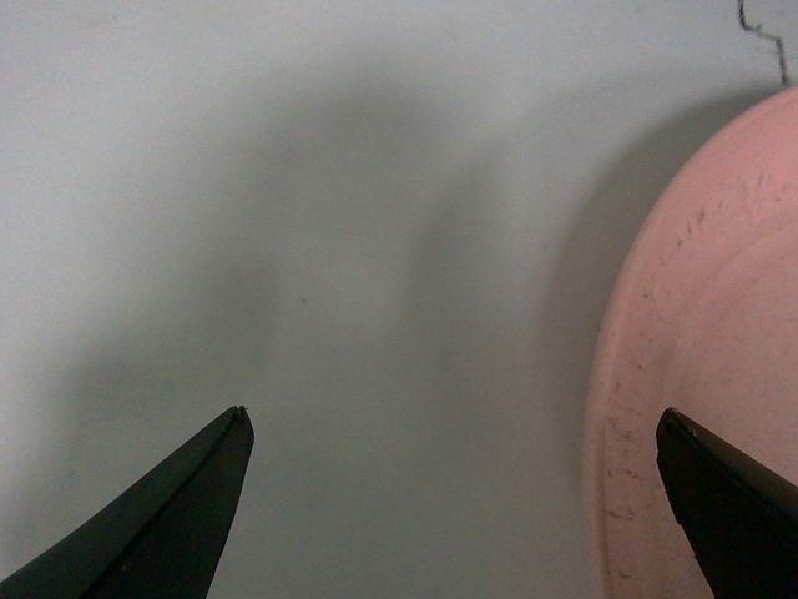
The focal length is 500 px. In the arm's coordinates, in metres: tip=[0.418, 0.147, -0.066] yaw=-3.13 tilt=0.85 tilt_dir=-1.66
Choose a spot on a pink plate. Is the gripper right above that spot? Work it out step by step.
Pink plate: at (711, 373)
Where the gripper would land: (428, 418)
Offset right in the picture ~ 0.068 m
Offset up in the picture ~ 0.011 m
Picture right, in the arm's axes = (cos(yaw), sin(yaw)) = (cos(-3.13), sin(-3.13)) = (-1.000, -0.012)
Picture up, in the arm's axes = (-sin(yaw), cos(yaw)) = (0.012, -1.000)
Move = offset right * picture right + offset up * picture up = 0.068 * (-1.000, -0.012) + 0.011 * (0.012, -1.000) = (-0.068, -0.012) m
Goal = tip + move = (0.418, 0.147) + (-0.068, -0.012) = (0.350, 0.135) m
Length of the move = sqrt((-0.068)**2 + (-0.012)**2) = 0.069 m
Lined up (within 0.02 m)? 0.069 >= 0.02, so no
